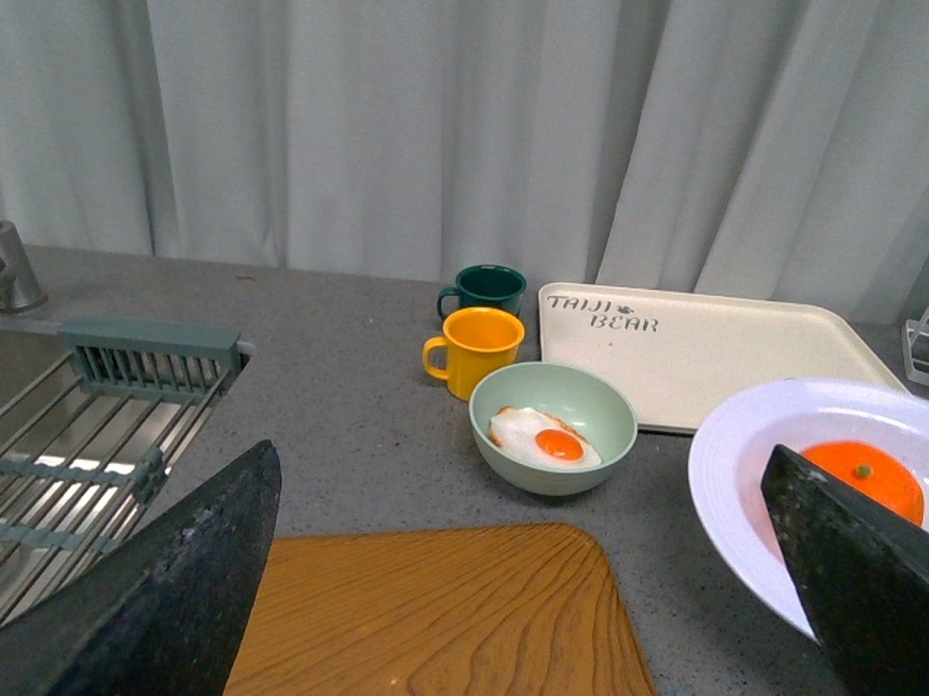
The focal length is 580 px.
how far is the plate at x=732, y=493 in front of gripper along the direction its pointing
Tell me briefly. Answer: 7.4 inches or so.
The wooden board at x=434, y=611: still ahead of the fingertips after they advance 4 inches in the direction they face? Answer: yes
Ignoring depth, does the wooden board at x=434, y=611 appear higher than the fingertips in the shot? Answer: No.
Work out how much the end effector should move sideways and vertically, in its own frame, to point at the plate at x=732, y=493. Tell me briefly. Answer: Shift 6.2 inches right and 7.3 inches down.
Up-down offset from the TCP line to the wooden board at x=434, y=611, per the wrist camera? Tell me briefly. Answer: 10.0 inches down relative to the gripper axis.
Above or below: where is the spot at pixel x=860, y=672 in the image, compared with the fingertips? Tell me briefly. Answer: In the image, the spot at pixel x=860, y=672 is below the fingertips.
